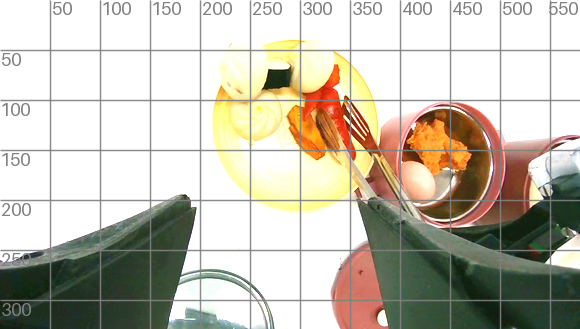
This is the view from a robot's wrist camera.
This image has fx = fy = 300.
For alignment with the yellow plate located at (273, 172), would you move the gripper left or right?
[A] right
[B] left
[B] left

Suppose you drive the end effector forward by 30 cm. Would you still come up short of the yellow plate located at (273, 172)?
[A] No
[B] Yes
[A] No

